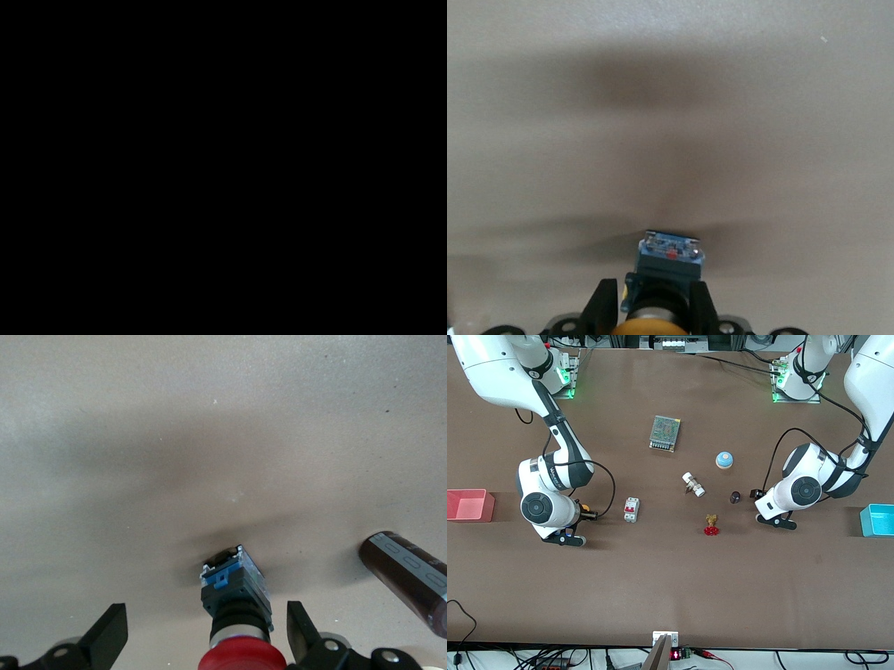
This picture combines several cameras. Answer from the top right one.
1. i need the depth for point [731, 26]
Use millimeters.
165 mm
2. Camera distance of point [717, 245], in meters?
0.205 m
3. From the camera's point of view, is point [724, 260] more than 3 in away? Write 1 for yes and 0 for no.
1
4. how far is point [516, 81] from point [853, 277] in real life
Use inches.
8.9 in
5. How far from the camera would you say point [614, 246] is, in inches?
8.0 in
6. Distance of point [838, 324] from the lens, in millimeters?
227 mm
